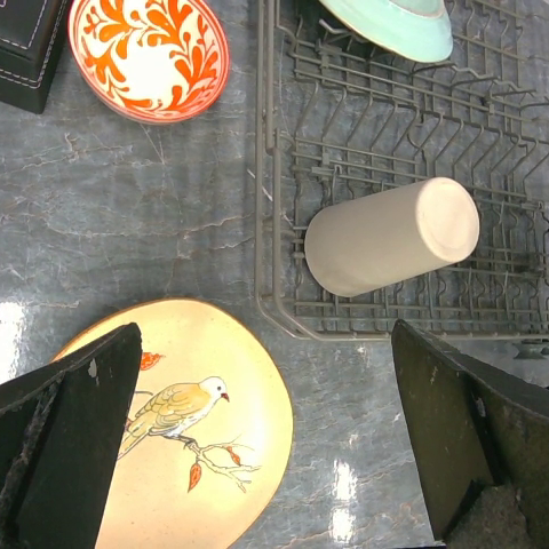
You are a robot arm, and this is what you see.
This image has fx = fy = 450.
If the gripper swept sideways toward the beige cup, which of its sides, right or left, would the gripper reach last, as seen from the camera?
right
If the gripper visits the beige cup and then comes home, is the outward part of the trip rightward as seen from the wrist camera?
yes
